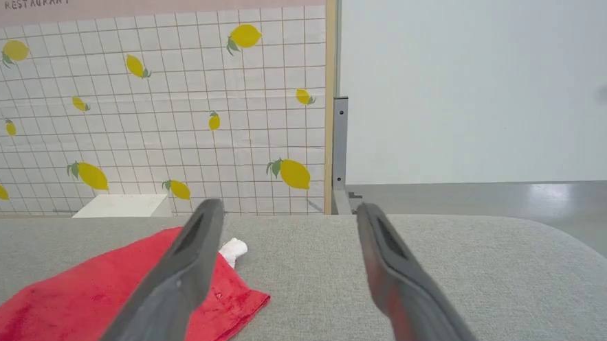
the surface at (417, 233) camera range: 402 mm
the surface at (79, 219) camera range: 433 mm
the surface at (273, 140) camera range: 899 mm
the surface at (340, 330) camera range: 263 mm
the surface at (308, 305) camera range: 287 mm
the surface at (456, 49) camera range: 979 mm
